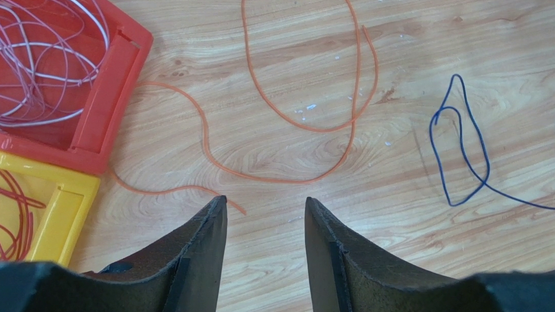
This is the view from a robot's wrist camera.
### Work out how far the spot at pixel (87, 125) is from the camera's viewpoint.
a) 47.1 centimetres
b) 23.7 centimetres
b

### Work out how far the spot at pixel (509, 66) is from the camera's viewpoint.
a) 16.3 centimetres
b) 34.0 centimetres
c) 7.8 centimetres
b

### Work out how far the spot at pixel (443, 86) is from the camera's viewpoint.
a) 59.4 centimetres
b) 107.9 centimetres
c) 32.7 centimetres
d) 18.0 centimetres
c

